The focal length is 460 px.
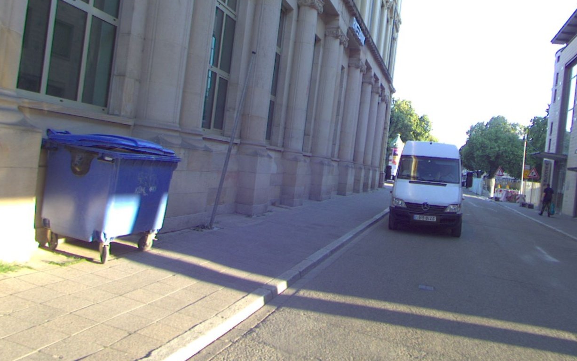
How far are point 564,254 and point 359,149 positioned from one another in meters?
13.9

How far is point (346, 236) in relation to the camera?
9740 mm

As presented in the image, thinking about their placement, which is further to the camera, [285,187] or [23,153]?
[285,187]

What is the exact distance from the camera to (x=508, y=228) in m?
15.8

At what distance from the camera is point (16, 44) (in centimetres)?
469

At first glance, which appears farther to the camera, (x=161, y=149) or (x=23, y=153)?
(x=161, y=149)

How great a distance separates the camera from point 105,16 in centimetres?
675

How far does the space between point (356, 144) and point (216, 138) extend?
1533 centimetres

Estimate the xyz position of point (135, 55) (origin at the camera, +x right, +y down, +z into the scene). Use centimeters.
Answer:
(-225, -179, 706)

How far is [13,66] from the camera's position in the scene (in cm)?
467

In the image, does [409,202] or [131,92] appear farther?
[409,202]

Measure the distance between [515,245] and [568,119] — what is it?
22481 millimetres

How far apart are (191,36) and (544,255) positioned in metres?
8.77

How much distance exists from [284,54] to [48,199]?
890cm

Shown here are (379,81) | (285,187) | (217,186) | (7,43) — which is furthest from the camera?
(379,81)

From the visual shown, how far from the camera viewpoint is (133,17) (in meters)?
6.90

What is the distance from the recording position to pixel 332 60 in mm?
16165

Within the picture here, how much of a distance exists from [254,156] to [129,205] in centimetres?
513

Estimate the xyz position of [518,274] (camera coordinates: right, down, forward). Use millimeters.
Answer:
(3880, 1517, 7560)

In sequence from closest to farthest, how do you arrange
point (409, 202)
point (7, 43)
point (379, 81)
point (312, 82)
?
point (7, 43) < point (409, 202) < point (312, 82) < point (379, 81)

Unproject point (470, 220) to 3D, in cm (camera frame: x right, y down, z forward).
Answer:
(680, 143, 1685)

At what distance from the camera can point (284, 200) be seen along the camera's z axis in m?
13.4

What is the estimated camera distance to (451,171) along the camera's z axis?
13.1m
